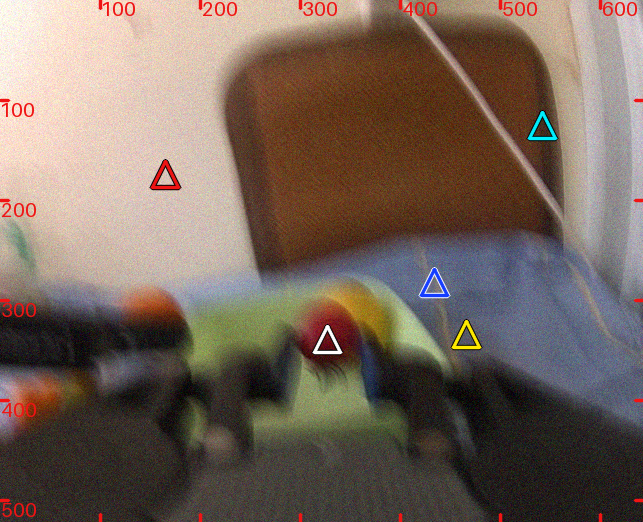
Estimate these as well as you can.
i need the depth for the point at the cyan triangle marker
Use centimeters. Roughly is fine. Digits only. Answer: 34
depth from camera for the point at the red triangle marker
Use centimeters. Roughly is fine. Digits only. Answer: 43
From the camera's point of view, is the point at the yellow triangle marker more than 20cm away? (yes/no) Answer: yes
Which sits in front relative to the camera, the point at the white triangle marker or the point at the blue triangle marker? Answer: point at the white triangle marker
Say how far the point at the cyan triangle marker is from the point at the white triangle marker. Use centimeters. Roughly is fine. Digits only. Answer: 38
